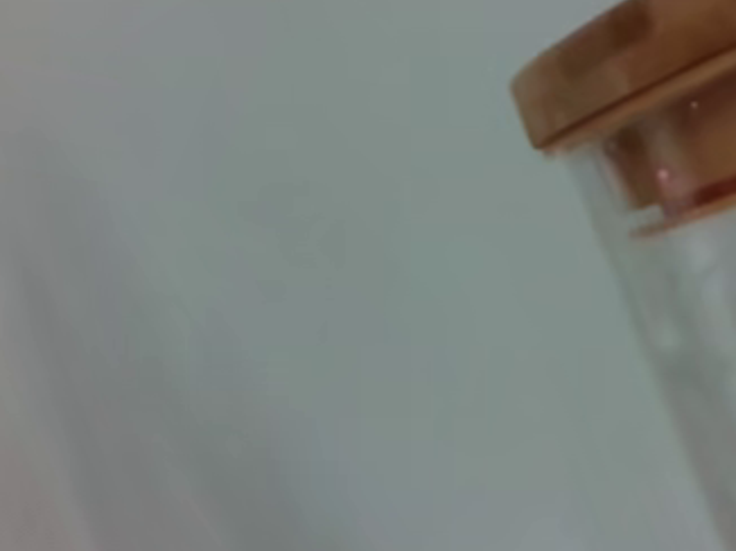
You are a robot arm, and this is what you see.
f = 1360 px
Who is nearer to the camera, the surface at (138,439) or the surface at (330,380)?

The surface at (330,380)

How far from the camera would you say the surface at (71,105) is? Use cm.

About 98.6 centimeters

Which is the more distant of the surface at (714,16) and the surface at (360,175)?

The surface at (360,175)

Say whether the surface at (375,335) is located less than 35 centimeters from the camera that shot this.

No

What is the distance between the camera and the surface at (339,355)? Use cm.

About 81.2 centimeters

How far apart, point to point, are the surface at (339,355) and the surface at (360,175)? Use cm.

About 13.1 centimeters

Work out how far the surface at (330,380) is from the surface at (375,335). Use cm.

About 7.0 centimeters

